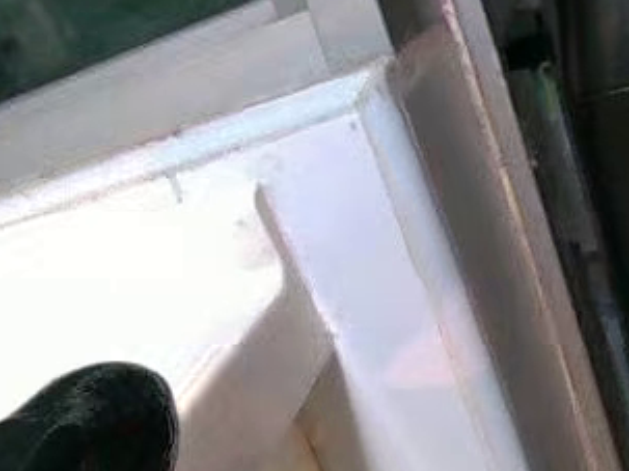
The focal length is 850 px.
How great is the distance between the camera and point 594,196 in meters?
0.431

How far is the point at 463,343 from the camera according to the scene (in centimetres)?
29.4

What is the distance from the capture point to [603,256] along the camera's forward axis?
443mm

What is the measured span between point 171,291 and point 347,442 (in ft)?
0.280

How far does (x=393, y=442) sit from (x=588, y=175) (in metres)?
0.197

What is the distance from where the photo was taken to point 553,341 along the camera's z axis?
412mm

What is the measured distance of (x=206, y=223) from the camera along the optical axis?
0.294 metres

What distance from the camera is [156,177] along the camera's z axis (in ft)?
0.969

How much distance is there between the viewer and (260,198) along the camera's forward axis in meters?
0.285

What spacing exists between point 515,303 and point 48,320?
7.67 inches

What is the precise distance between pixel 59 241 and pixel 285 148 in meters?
0.102

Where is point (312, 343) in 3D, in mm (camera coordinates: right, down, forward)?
(0, 39, 300)

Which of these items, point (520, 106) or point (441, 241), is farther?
point (520, 106)

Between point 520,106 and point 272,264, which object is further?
point 520,106

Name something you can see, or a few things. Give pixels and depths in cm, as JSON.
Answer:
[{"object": "white ledge", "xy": [129, 291], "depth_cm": 31.7}]

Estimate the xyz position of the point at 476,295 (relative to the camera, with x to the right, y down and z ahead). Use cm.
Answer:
(6.2, 2.3, 32.0)

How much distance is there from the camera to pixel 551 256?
0.408m
